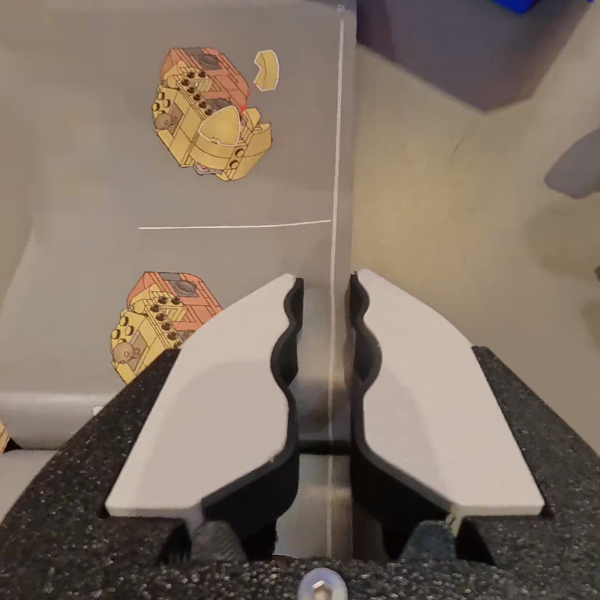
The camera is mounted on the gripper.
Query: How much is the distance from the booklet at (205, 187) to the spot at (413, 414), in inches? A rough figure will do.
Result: My estimate is 5 inches.
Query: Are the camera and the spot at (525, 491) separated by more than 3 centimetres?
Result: Yes
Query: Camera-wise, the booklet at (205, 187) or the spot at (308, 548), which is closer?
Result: The spot at (308, 548) is nearer.
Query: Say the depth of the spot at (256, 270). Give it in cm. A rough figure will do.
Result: 16 centimetres from the camera.
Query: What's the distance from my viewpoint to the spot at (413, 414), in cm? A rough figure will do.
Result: It's about 8 centimetres away.
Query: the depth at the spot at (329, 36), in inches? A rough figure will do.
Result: The depth is 7 inches.
